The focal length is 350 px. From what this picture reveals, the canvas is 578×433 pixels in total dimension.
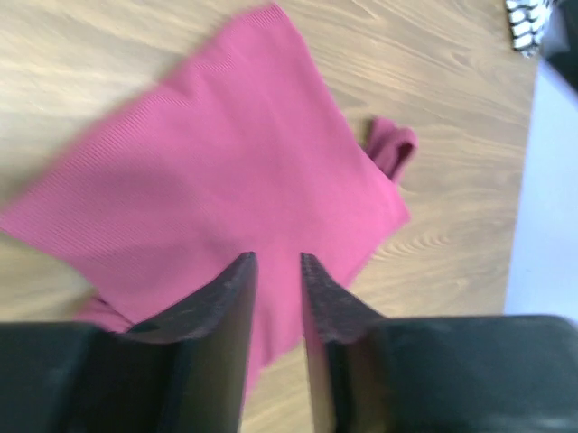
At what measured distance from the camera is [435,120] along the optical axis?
15.33 inches

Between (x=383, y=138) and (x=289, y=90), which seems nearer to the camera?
(x=289, y=90)

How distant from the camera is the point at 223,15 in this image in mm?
217

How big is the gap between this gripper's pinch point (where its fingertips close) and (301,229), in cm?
12.0

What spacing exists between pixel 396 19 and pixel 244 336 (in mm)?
326

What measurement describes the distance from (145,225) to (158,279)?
0.03 metres

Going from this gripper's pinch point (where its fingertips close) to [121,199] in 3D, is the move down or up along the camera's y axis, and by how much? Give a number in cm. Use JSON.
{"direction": "up", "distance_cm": 2.8}

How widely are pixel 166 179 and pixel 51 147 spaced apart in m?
0.06

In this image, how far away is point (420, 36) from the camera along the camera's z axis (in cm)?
35.0

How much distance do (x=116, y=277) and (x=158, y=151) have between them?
7.5 cm

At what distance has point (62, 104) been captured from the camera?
17.1cm

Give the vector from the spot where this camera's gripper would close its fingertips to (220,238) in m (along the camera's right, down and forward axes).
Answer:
(-0.040, -0.005, 0.079)

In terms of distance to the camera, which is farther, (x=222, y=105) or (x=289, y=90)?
(x=289, y=90)

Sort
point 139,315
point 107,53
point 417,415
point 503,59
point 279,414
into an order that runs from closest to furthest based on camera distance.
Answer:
point 417,415 < point 107,53 < point 139,315 < point 279,414 < point 503,59

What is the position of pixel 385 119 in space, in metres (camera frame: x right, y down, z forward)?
(0.085, -0.093, 0.321)

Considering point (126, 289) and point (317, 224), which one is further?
point (317, 224)

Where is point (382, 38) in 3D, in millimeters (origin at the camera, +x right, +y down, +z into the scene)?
(82, -165, 314)

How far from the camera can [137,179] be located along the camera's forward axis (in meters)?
0.19

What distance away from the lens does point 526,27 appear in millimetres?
471

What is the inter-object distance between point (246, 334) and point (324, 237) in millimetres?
173

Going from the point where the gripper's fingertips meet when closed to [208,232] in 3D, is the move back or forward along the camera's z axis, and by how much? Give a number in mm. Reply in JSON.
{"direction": "forward", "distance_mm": 75}

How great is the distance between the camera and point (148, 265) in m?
0.21

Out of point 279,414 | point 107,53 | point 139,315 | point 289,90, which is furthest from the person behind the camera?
point 279,414

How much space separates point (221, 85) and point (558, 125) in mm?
601

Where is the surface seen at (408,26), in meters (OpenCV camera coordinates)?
(0.112, -0.187, 0.336)

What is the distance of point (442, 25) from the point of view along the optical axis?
1.220 ft

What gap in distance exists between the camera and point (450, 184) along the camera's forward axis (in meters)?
0.43
